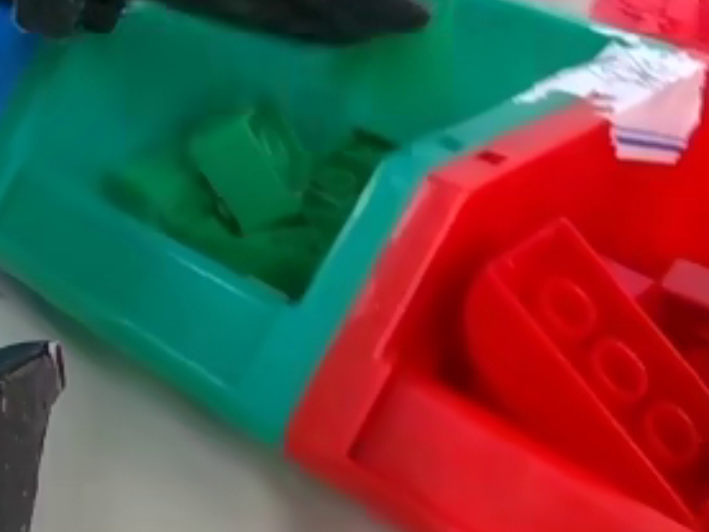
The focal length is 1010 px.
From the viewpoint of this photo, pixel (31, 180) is 24.9 cm away.
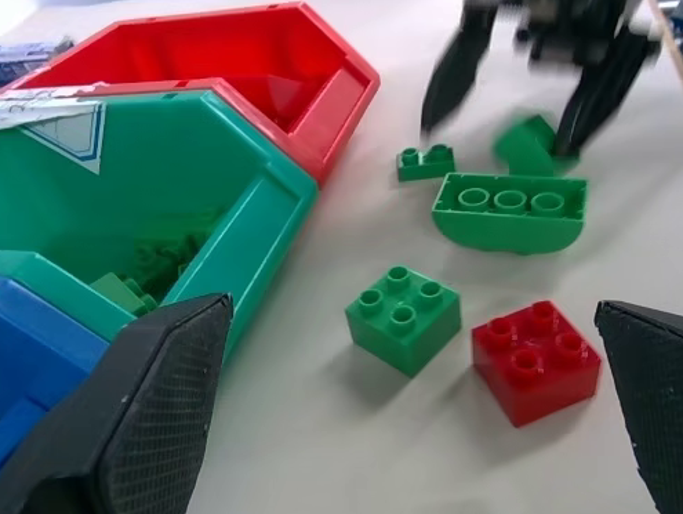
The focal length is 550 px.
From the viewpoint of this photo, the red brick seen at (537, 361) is 17.0 cm away.
